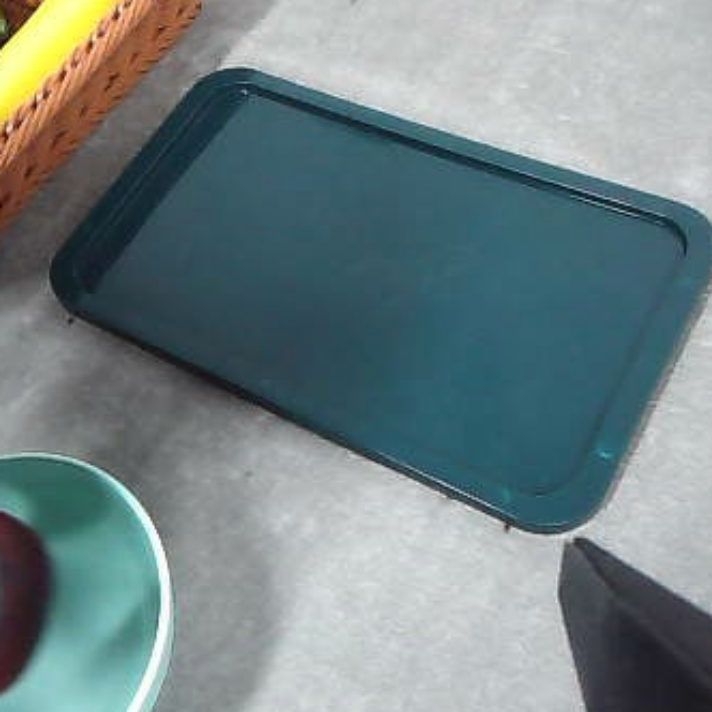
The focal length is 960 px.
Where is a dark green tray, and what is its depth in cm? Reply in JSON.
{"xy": [399, 292], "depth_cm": 42.0}
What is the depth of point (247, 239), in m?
0.450
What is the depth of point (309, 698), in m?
0.340
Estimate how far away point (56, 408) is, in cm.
42.2
